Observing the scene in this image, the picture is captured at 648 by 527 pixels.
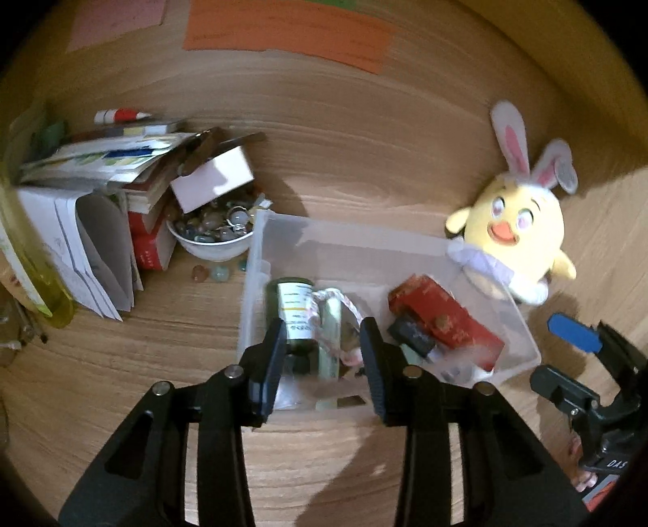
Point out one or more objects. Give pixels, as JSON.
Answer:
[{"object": "clear bin", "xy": [523, 324]}]

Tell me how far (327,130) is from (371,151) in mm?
59

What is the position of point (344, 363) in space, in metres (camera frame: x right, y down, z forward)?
(0.016, 0.077, 0.179)

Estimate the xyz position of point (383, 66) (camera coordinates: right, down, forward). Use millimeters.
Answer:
(64, -209, 199)

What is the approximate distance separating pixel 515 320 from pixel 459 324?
66 millimetres

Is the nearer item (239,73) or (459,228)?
(239,73)

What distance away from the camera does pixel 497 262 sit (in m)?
0.250

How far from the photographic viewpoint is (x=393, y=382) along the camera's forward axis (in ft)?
0.237

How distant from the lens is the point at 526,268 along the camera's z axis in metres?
0.235

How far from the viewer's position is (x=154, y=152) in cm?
13.5

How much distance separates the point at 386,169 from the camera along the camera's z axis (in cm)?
29.5

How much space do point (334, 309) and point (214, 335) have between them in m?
0.108

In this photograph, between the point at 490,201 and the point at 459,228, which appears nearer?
the point at 490,201

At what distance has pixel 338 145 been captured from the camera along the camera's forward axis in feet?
0.871

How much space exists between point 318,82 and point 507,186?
269mm

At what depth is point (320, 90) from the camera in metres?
0.216

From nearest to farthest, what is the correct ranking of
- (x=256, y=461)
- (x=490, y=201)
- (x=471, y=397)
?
1. (x=471, y=397)
2. (x=256, y=461)
3. (x=490, y=201)

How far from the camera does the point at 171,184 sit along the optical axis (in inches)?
7.22
